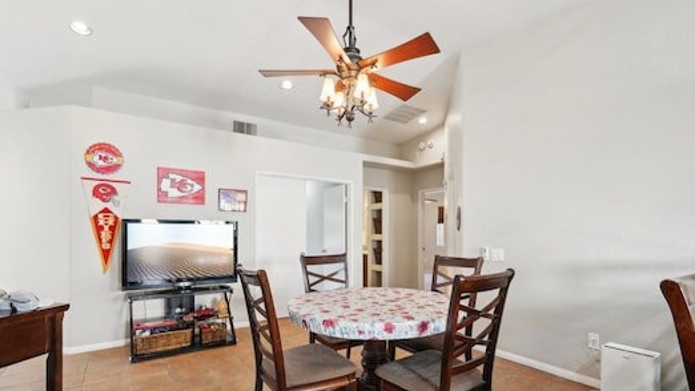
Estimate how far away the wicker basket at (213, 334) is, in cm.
362.7
